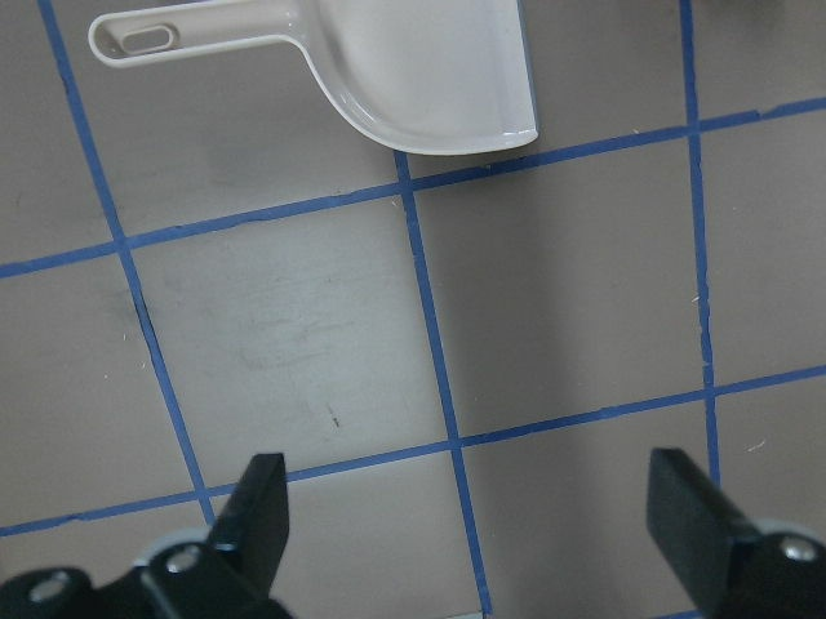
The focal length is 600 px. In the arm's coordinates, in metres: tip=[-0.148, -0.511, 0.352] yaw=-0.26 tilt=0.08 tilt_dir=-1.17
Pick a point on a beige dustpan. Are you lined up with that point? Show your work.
Beige dustpan: at (413, 66)
Where the gripper would land: (425, 240)
Error right in the picture ≈ -0.007 m
Error up in the picture ≈ 0.136 m
Picture right, in the arm's axes = (cos(yaw), sin(yaw)) = (cos(-0.26), sin(-0.26)) = (0.966, -0.257)
Picture up, in the arm's axes = (-sin(yaw), cos(yaw)) = (0.257, 0.966)
Move = error right · picture right + error up · picture up = -0.007 · (0.966, -0.257) + 0.136 · (0.257, 0.966) = (0.028, 0.133) m
New position = tip + move = (-0.148, -0.511) + (0.028, 0.133) = (-0.120, -0.378) m
Length of the move = √(0.028² + 0.133²) = 0.136 m
Lined up (within 0.02 m)? 0.136 ≥ 0.02, so no
